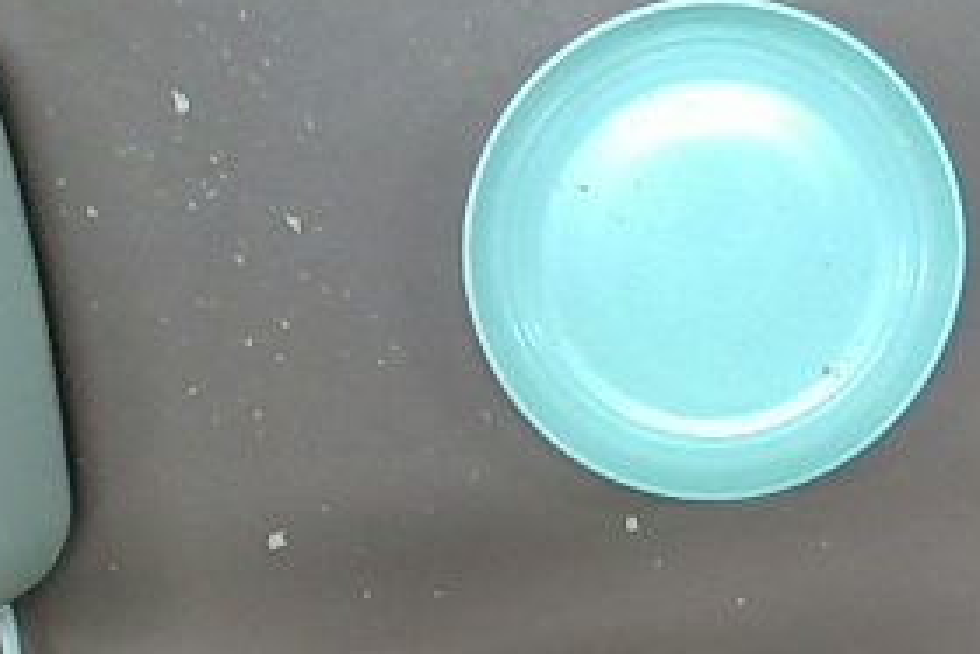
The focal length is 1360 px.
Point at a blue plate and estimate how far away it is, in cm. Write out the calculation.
Pixel: (712, 208)
Edges: (463, 250), (964, 250)
Apparent size = 964 − 463 = 501 px
Physical size ≈ 19.8 cm
Depth = focal length × physical size / apparent size = 1360 × 19.8 / 501 = 53.7 cm
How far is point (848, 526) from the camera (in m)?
0.580
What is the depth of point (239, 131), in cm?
54.8
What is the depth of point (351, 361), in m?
0.565
